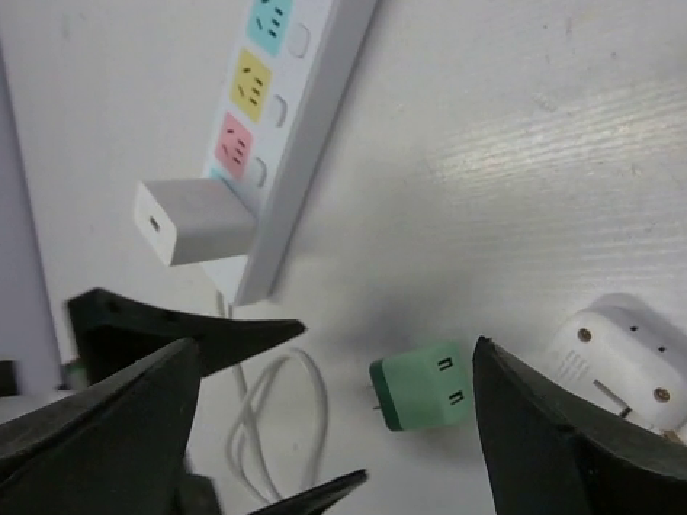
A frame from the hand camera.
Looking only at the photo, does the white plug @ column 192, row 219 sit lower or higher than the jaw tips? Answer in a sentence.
In the photo, the white plug @ column 192, row 219 appears higher than the jaw tips.
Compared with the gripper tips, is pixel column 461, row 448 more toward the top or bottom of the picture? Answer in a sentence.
Pixel column 461, row 448 is closer to the bottom edge than the gripper tips.
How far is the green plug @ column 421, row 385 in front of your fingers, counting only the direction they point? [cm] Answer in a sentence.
Only counting the approach direction, the green plug @ column 421, row 385 is forward of the fingertip plane by 6 cm.
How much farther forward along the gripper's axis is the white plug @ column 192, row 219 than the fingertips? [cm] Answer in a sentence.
The remaining forward travel before the fingers are even with the white plug @ column 192, row 219 is 16 cm.
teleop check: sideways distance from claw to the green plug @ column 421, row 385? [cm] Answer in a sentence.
The left-right offset of the green plug @ column 421, row 385 with respect to the end effector is 4 cm to the right.
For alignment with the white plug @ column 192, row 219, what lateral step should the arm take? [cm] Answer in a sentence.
The arm's lateral step to align the jaws with the white plug @ column 192, row 219 is 9 cm to the left.
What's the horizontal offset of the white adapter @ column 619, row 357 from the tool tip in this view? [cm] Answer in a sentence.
The side offset from the fingertips to the white adapter @ column 619, row 357 works out to 11 cm to the right.
